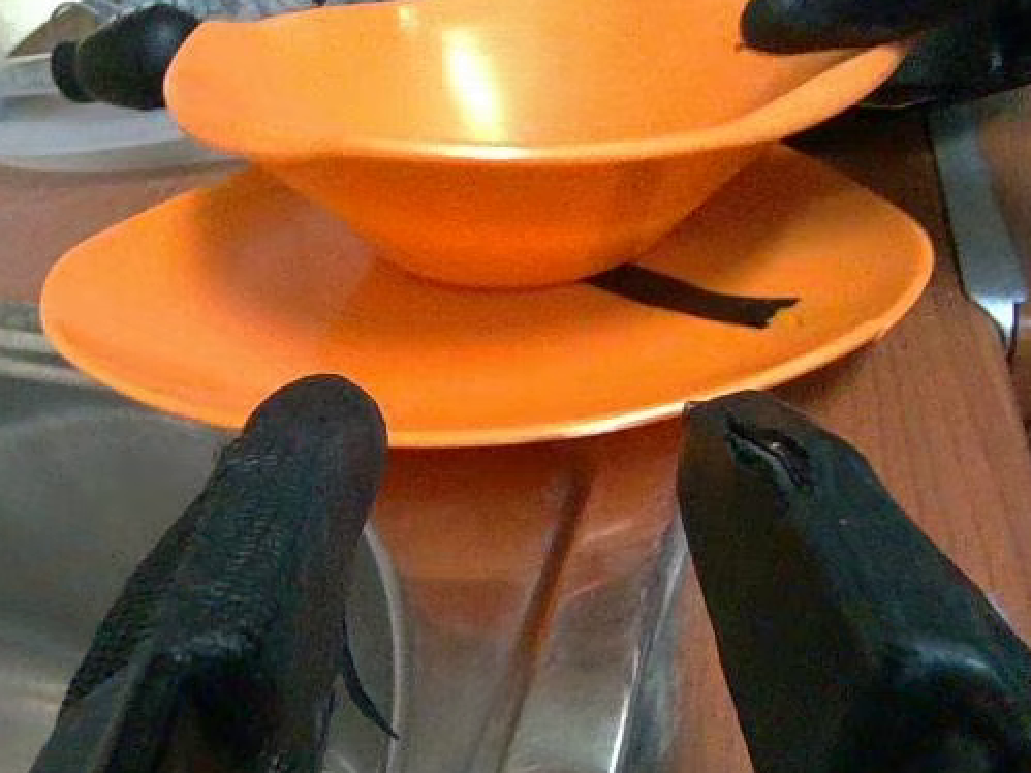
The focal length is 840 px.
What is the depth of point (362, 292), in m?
0.234
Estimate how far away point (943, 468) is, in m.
0.171
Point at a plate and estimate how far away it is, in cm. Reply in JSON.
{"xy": [484, 333], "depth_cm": 21.1}
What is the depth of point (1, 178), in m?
0.406
